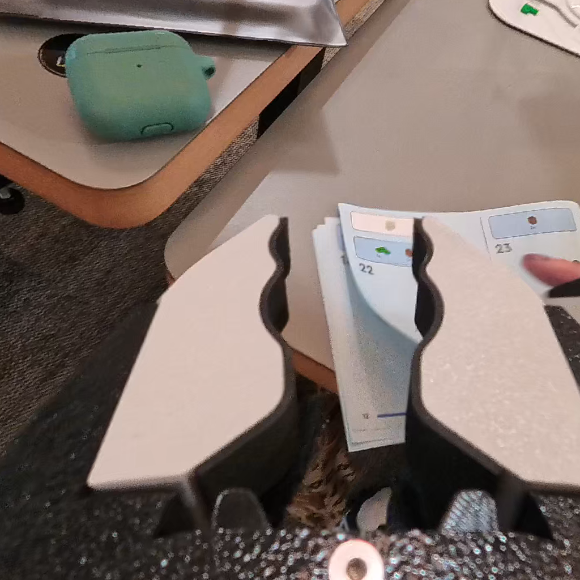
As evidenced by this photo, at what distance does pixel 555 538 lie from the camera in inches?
2.15

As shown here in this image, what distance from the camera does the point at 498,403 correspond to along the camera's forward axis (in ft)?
0.231

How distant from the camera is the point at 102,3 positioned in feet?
0.804

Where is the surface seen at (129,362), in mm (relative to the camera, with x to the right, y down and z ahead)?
(-26, 12, 85)

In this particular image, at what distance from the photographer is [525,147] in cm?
33.5

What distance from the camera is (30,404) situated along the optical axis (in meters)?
0.895

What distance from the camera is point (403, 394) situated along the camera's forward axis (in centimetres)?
23.8

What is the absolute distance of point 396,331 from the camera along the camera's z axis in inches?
9.97

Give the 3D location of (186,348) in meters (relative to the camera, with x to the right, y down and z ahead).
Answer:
(-0.017, 0.010, 0.087)

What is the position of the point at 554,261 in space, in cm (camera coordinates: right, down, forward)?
(14.0, -1.5, 22.0)

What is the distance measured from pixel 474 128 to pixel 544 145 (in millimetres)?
63

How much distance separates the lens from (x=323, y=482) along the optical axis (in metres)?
0.488

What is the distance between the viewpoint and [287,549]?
0.054 metres
